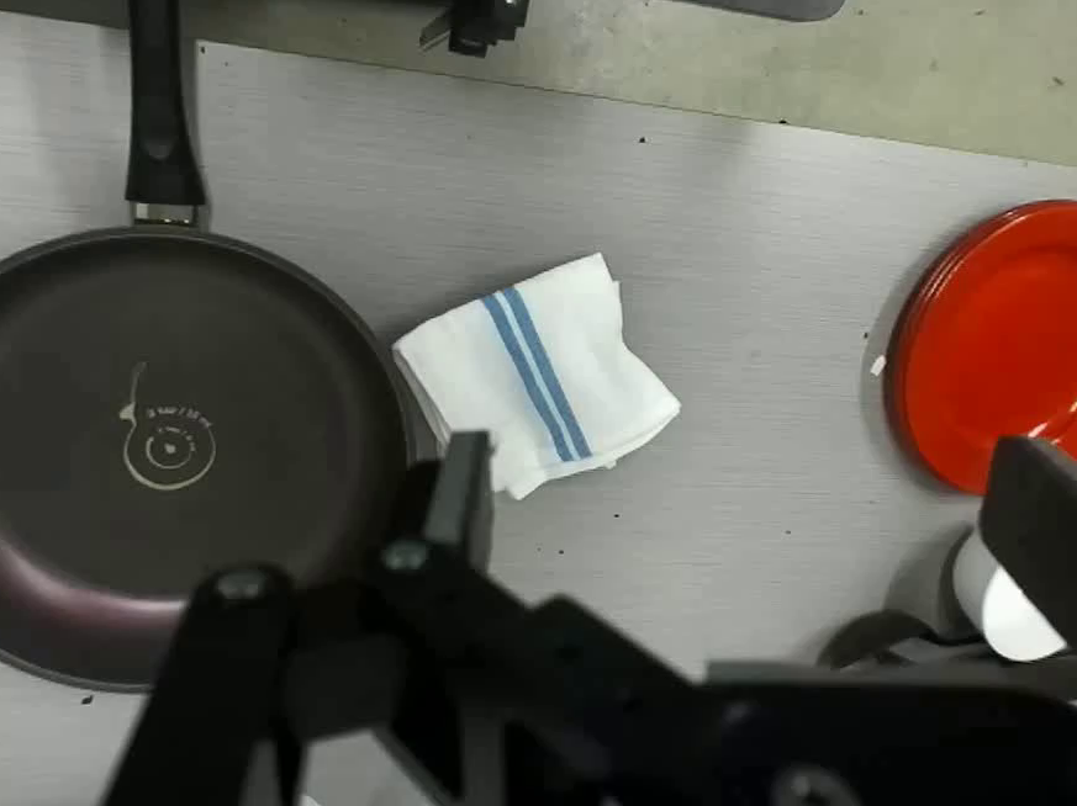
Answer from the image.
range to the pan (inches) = 23.9
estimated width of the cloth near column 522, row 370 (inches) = 6.0
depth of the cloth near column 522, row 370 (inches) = 25.8
